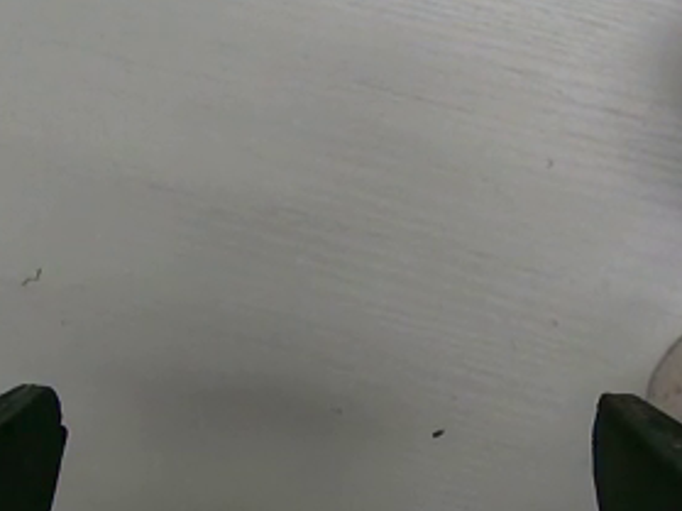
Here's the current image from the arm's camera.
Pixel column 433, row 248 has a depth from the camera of 29.8 cm.
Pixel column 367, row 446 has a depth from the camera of 31.0 cm.
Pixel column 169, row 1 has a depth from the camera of 28.8 cm.
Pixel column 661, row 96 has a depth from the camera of 28.9 cm.
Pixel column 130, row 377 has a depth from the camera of 30.8 cm.
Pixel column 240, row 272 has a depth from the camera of 30.1 cm.
